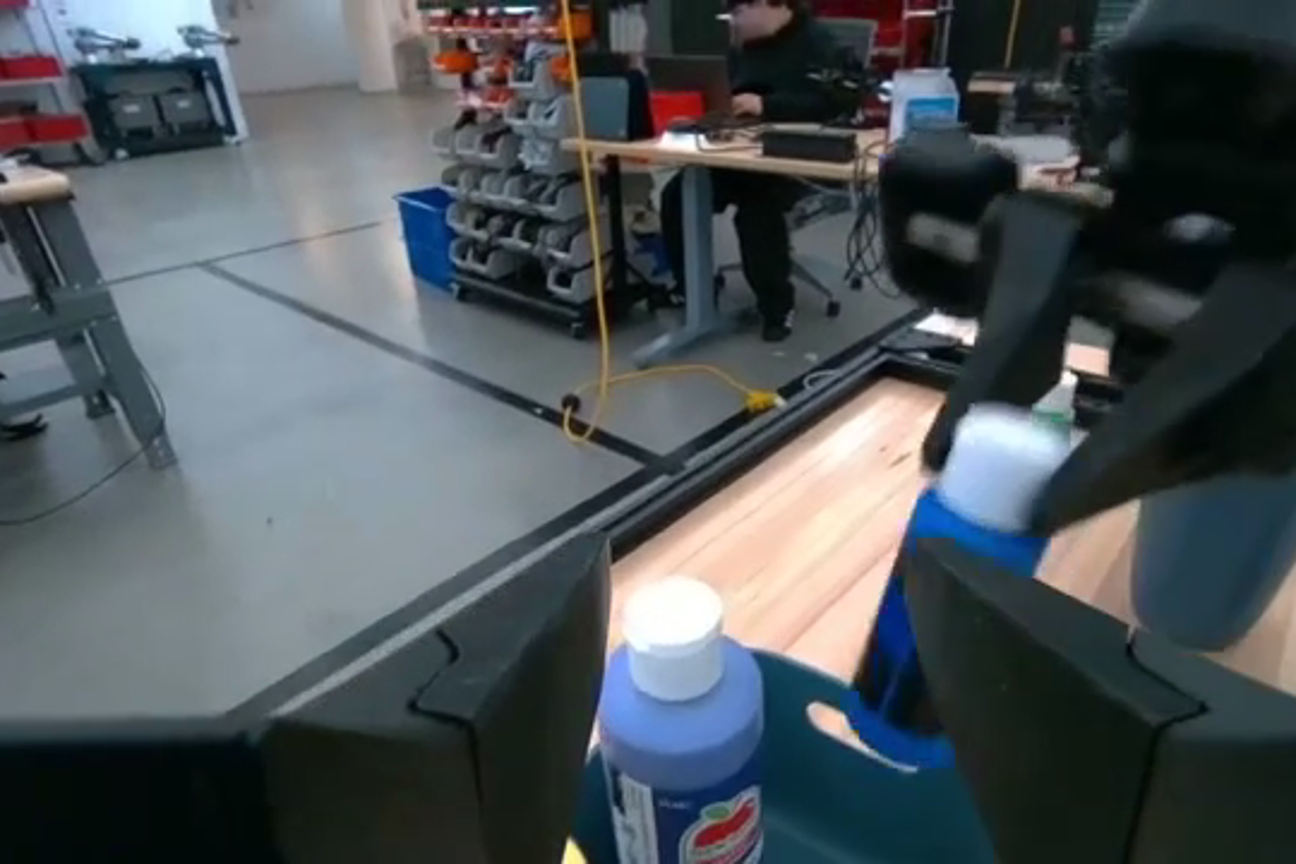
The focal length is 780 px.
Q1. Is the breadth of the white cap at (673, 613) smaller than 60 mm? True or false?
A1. True

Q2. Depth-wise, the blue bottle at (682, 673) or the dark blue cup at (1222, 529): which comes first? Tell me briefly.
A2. Looks like the blue bottle.

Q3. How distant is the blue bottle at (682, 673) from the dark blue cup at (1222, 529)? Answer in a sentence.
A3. My estimate is 305 mm.

